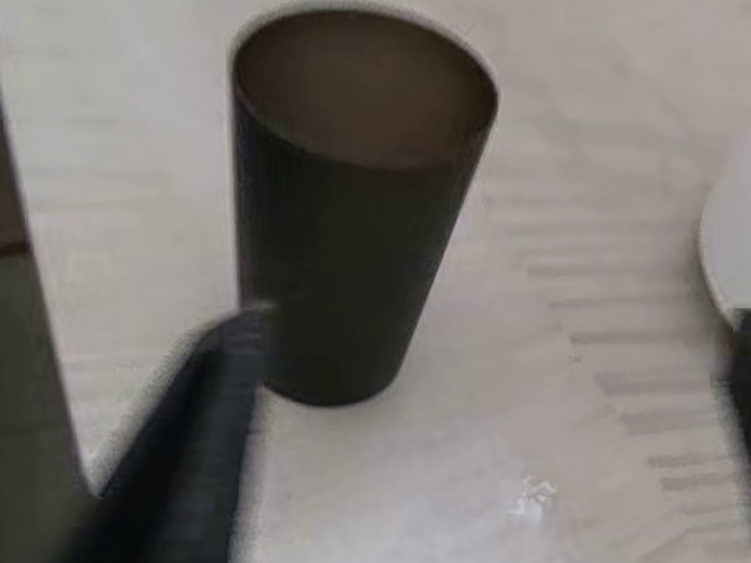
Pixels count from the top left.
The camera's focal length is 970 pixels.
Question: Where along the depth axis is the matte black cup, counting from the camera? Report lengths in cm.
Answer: Around 25.9 centimetres

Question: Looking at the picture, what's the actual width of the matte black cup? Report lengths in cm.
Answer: Around 6.6 centimetres

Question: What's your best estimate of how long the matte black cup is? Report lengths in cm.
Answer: Around 12.7 centimetres

